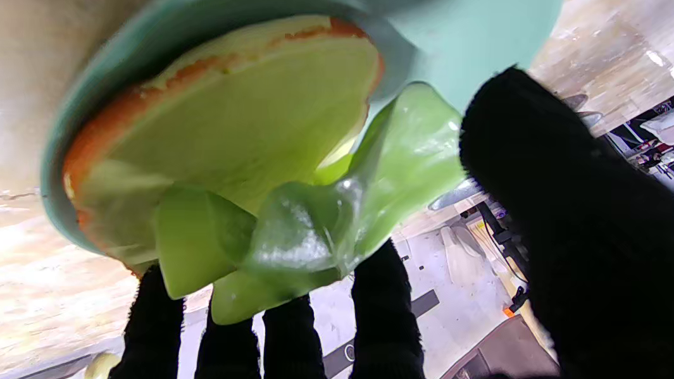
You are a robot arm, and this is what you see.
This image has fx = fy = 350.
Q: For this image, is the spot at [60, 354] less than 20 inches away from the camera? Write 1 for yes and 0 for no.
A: 1
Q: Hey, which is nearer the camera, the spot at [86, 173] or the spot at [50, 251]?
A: The spot at [86, 173].
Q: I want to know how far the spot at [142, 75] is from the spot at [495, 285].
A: That's roughly 42.5 inches.
